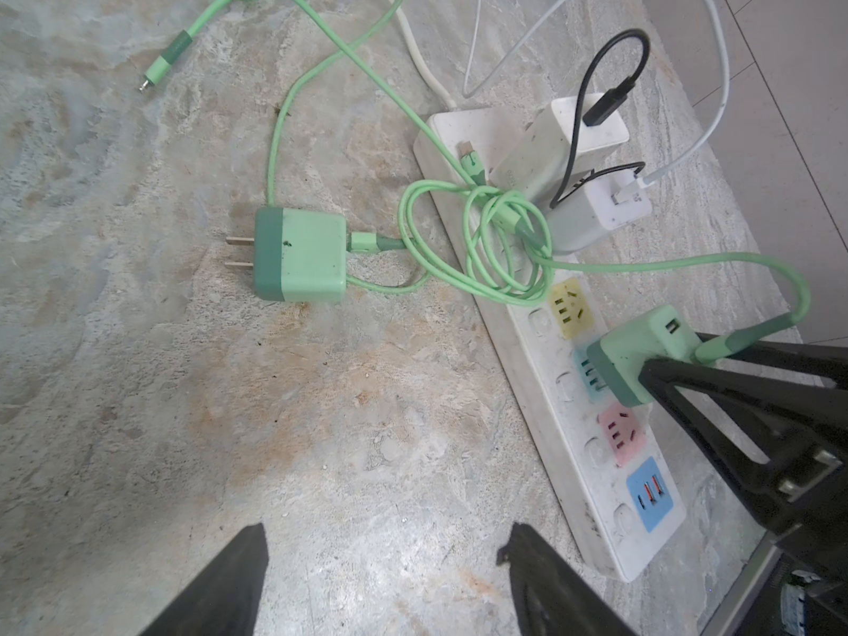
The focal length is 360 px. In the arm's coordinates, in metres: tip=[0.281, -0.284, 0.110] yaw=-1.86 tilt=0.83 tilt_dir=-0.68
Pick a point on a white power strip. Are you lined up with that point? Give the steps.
White power strip: at (615, 500)
Going straight down, the gripper lands at: (316, 491)
Offset right in the image ≈ 0.186 m
Offset up in the image ≈ -0.011 m
Image right, in the arm's axes = (cos(yaw), sin(yaw)) = (cos(-1.86), sin(-1.86)) = (-0.285, -0.958)
Image up, in the arm's axes = (-sin(yaw), cos(yaw)) = (0.958, -0.285)
Move = offset right × image right + offset up × image up = 0.186 × (-0.285, -0.958) + (-0.011) × (0.958, -0.285) = (-0.064, -0.175) m
Target = tip + move = (0.281, -0.284) + (-0.064, -0.175) = (0.217, -0.459) m
Distance to move = √((-0.064)² + (-0.175)²) = 0.186 m
Lined up (within 0.02 m)? 0.186 ≥ 0.02, so no
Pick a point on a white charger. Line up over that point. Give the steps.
White charger: at (586, 215)
Going straight down, the gripper lands at: (316, 491)
Offset right in the image ≈ 0.144 m
Offset up in the image ≈ 0.146 m
Image right, in the arm's axes = (cos(yaw), sin(yaw)) = (cos(-1.86), sin(-1.86)) = (-0.285, -0.958)
Image up, in the arm's axes = (-sin(yaw), cos(yaw)) = (0.958, -0.285)
Move = offset right × image right + offset up × image up = 0.144 × (-0.285, -0.958) + 0.146 × (0.958, -0.285) = (0.099, -0.180) m
Target = tip + move = (0.281, -0.284) + (0.099, -0.180) = (0.380, -0.464) m
Distance to move = √(0.099² + (-0.180)²) = 0.205 m
Lined up already (within 0.02 m)? 0.205 ≥ 0.02, so no
